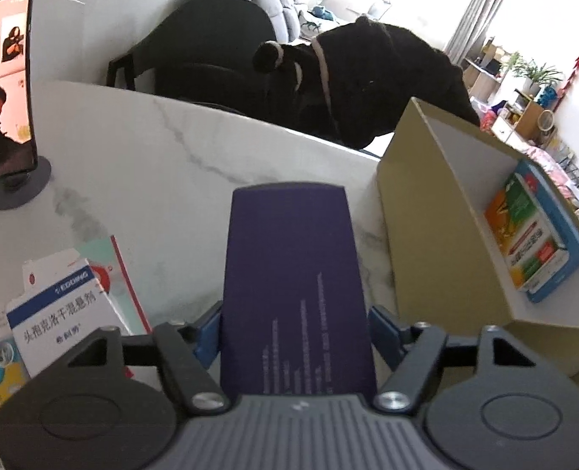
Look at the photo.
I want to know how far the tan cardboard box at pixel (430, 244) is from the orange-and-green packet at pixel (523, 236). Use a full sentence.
From the tan cardboard box at pixel (430, 244) to the orange-and-green packet at pixel (523, 236) it is 20.6 cm.
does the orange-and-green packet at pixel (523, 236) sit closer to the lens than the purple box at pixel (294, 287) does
no
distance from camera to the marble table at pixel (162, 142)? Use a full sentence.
In this image, the depth of the marble table at pixel (162, 142) is roughly 32.7 cm.
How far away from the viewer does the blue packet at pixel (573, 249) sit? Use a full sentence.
The depth of the blue packet at pixel (573, 249) is 24.4 cm.
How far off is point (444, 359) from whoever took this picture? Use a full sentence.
The scene depth at point (444, 359) is 8.3 cm.
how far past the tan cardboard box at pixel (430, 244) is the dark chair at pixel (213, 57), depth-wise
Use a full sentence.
From the camera, the dark chair at pixel (213, 57) is more distant than the tan cardboard box at pixel (430, 244) by 63.2 cm.
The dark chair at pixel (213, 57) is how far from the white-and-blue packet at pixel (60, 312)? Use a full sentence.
The segment joining the white-and-blue packet at pixel (60, 312) and the dark chair at pixel (213, 57) has a length of 94.9 cm.
